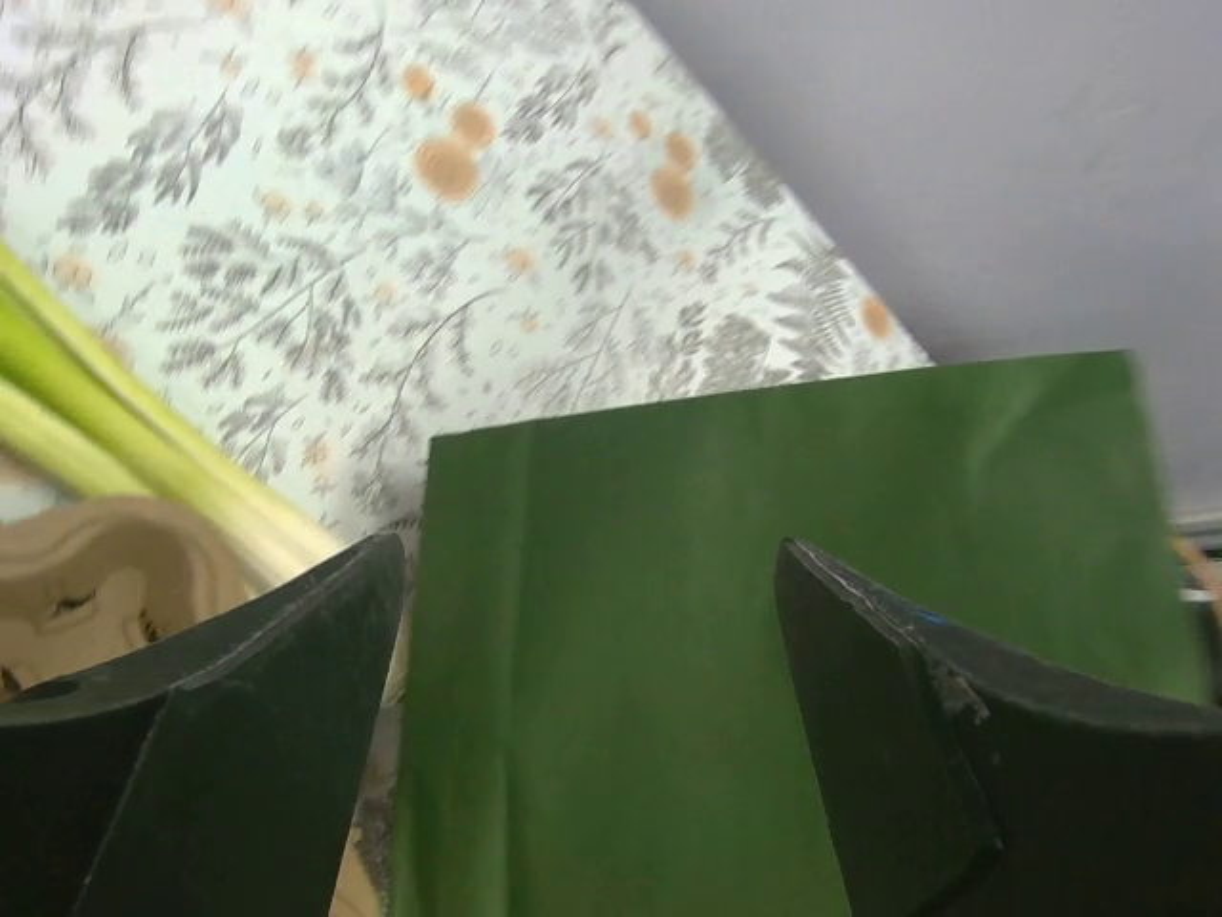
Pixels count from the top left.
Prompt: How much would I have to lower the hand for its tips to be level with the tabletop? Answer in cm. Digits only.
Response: 24.5

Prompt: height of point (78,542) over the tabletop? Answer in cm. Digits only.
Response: 6.7

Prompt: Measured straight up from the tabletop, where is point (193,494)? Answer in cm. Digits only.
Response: 3.4

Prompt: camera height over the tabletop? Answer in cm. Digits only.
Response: 36.9

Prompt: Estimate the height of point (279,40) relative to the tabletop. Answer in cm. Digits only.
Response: 0.0

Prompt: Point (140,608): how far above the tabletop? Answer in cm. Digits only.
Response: 2.9

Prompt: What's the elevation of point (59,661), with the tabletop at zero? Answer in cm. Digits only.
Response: 2.6

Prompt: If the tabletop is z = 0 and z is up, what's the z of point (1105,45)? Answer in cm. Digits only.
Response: 21.8

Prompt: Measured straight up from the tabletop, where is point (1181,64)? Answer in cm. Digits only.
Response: 24.6

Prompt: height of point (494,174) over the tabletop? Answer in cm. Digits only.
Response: 0.0

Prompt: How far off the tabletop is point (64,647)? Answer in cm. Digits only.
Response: 2.6

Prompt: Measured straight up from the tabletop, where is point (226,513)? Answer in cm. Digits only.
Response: 3.7

